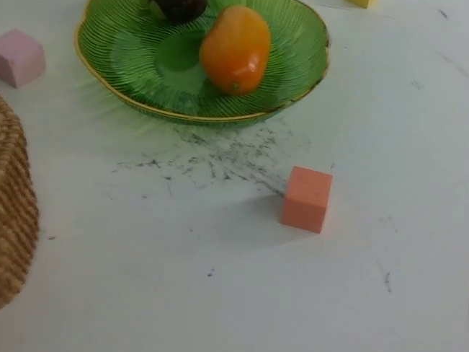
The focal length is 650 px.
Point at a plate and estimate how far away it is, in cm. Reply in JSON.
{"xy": [137, 50], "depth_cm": 64.9}
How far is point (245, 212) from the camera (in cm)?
53.6
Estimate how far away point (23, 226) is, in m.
0.422
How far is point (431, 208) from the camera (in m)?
0.562
